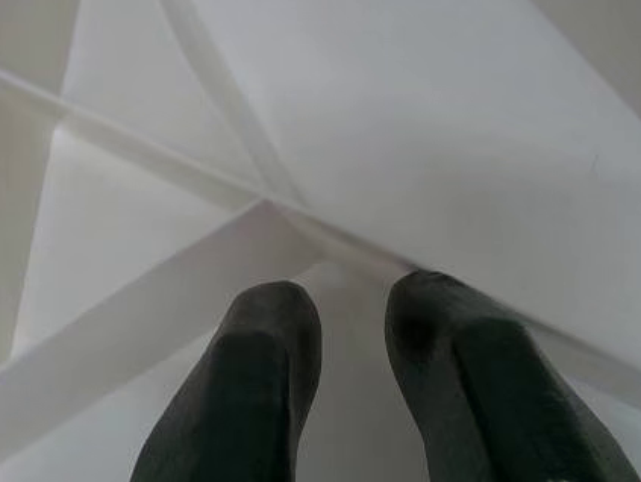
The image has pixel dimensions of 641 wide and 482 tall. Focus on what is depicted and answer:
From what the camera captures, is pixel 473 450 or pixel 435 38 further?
pixel 435 38

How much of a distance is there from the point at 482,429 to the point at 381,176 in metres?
0.08

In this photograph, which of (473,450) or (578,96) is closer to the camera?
(473,450)

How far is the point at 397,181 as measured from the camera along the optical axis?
0.436 ft

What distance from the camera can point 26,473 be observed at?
0.12 metres

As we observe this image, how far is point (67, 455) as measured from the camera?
0.390ft

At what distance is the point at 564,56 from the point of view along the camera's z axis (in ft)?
0.44

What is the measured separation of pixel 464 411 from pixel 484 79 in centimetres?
9.1

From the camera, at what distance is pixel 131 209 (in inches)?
5.41

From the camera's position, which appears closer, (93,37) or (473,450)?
(473,450)

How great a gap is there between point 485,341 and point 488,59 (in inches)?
3.37

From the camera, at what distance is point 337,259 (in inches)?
4.94

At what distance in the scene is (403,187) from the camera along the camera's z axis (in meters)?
0.13

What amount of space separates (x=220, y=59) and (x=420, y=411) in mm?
100

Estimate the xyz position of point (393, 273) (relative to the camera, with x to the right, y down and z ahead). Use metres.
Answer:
(0.014, 0.006, 0.122)

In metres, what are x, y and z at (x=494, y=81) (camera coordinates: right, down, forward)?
(0.038, -0.035, 0.136)

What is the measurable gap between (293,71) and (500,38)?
4.6 centimetres

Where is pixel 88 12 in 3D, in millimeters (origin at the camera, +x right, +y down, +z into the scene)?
(-62, -61, 163)

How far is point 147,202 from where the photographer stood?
0.14 metres

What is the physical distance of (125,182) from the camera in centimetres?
14.2

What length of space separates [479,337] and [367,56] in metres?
0.09
